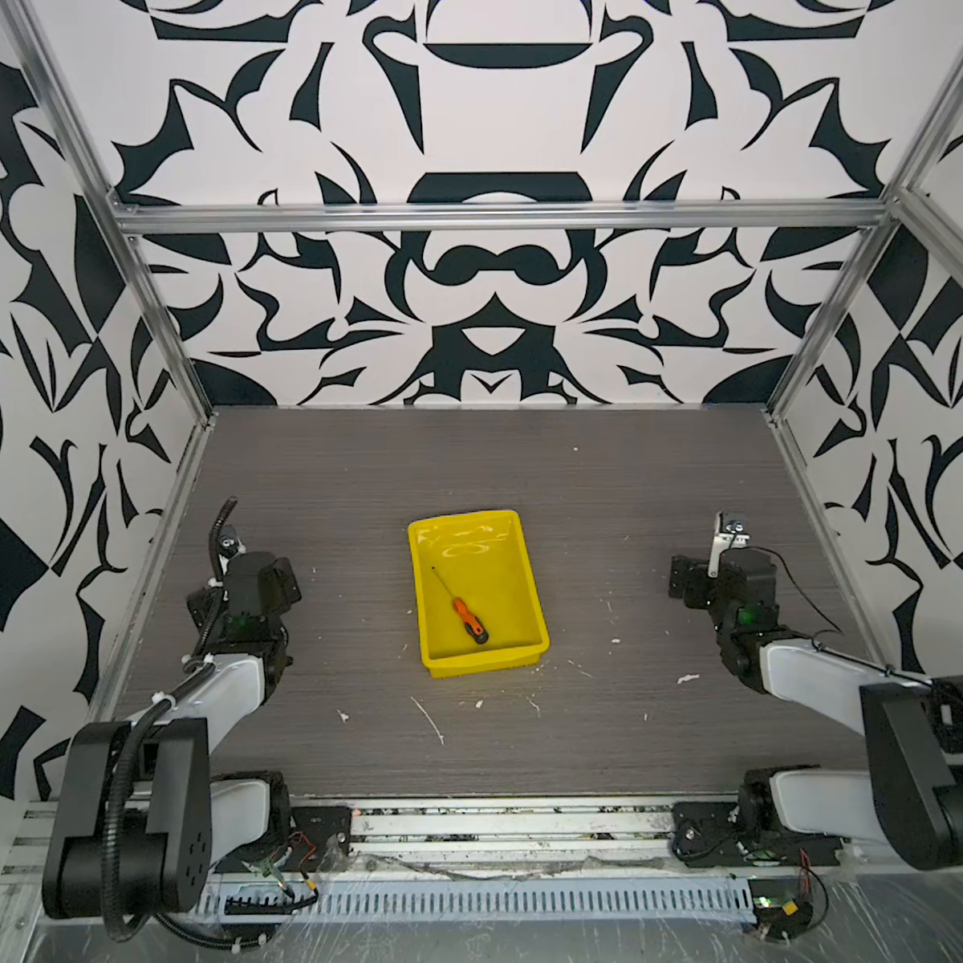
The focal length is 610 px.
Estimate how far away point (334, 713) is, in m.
0.86
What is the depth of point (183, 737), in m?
0.45
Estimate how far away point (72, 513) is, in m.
0.89
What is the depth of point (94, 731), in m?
0.45
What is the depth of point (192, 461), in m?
1.22
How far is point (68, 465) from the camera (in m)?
0.87
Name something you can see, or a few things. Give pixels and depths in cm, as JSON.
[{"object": "orange black screwdriver", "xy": [473, 627], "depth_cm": 91.0}, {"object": "yellow plastic bin", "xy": [481, 607], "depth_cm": 94.6}]
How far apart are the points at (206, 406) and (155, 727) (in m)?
0.91
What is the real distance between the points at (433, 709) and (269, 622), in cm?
29.2
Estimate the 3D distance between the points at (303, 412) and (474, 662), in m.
0.67
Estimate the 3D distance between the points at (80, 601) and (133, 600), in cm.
12.9
